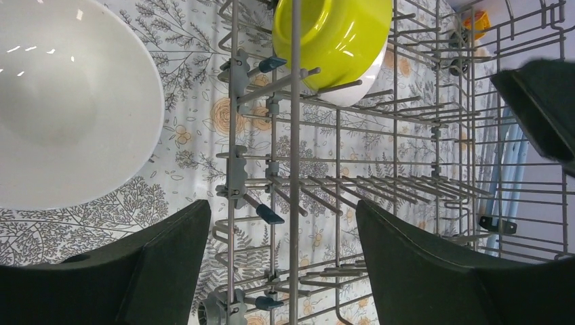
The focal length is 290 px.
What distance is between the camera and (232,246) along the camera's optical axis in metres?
0.23

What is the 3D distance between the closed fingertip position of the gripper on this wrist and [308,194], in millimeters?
208

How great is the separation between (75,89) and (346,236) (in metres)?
0.34

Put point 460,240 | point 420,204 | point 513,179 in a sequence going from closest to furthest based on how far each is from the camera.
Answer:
point 420,204, point 460,240, point 513,179

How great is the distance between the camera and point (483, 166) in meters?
0.64

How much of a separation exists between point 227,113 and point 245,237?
0.13m

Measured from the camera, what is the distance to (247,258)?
31.5 centimetres

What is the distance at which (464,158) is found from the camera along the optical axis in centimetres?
59.1

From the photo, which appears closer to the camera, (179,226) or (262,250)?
(179,226)

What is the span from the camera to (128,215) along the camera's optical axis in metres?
0.25

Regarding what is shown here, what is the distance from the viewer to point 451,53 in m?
0.55

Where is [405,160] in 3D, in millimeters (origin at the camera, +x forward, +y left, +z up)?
(475, -191, 8)

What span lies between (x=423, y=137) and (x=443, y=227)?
181 millimetres

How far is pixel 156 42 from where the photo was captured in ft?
0.86

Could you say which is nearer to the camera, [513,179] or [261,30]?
[261,30]

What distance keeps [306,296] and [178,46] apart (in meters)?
0.31

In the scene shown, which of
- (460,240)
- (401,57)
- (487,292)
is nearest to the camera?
(487,292)

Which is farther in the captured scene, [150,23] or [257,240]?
[257,240]

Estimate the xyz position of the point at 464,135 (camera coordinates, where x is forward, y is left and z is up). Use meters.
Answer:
(0.588, -0.356, 0.062)

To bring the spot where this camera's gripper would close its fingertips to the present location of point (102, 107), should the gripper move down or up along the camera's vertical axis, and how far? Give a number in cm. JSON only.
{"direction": "up", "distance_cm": 6.0}

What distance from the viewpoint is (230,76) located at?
0.716 feet

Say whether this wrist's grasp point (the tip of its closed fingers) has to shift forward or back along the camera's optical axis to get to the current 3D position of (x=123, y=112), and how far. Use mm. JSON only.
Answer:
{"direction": "forward", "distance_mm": 50}

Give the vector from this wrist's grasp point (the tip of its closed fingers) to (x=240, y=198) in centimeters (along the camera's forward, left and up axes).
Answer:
(7.1, 3.4, -0.6)

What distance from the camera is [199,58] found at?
284 millimetres

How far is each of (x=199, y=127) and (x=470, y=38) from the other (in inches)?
21.44

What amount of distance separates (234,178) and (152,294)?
0.13m

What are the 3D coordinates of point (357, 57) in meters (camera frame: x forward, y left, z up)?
(0.237, -0.056, 0.089)
